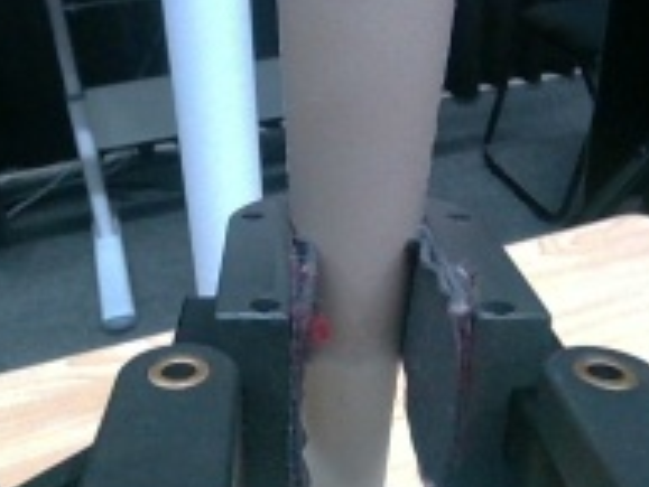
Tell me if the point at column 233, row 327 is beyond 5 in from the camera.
no
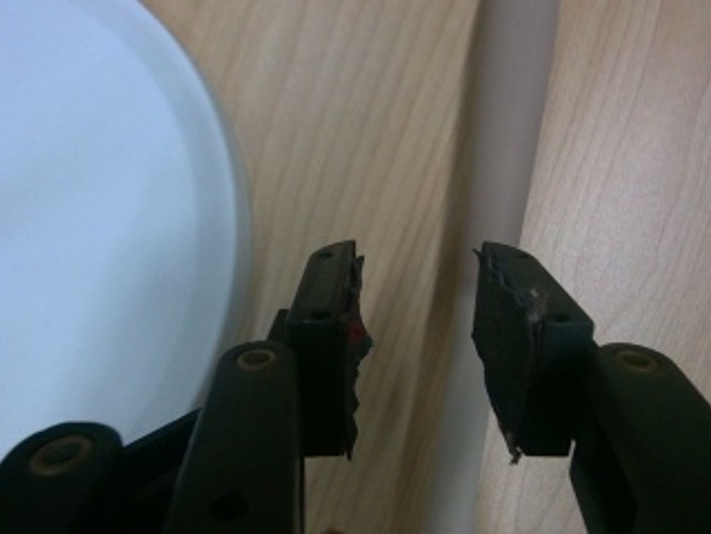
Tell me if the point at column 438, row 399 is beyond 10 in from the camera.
no
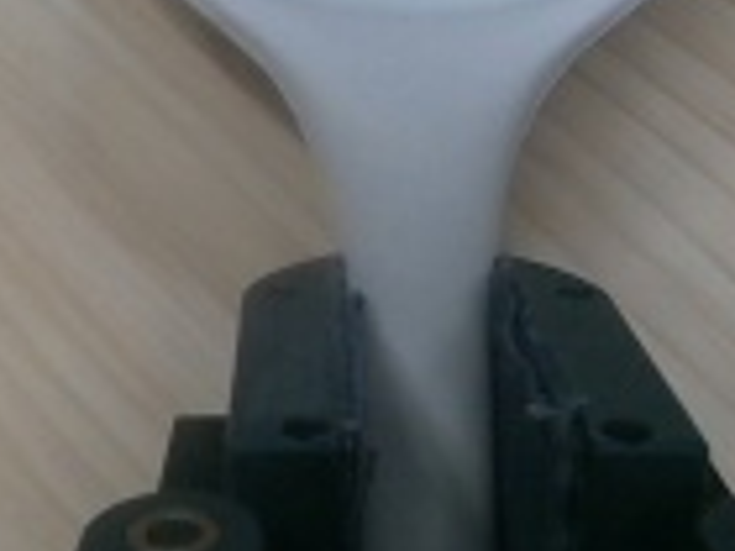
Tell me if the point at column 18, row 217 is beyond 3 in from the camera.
yes
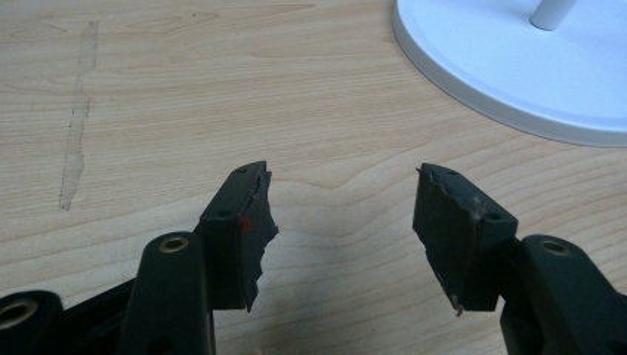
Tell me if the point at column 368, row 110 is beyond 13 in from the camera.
no
